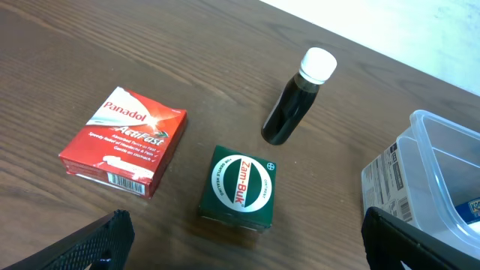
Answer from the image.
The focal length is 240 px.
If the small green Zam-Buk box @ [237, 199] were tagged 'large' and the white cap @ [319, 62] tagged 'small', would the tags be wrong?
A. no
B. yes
A.

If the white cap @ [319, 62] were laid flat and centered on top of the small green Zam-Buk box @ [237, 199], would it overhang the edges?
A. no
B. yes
A.

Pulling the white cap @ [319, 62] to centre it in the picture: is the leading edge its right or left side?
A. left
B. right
A.

